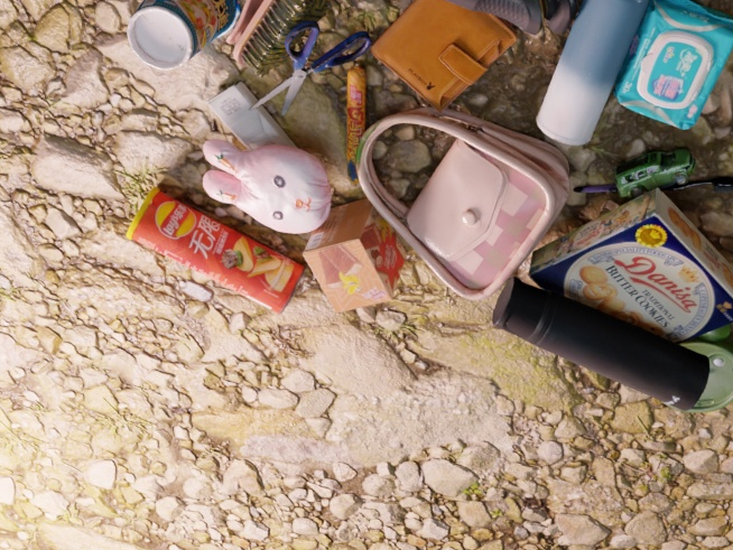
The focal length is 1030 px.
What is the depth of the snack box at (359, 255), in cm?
123.2
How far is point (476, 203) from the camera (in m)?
1.13
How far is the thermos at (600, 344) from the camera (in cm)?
116.5
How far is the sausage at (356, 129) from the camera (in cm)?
117.7
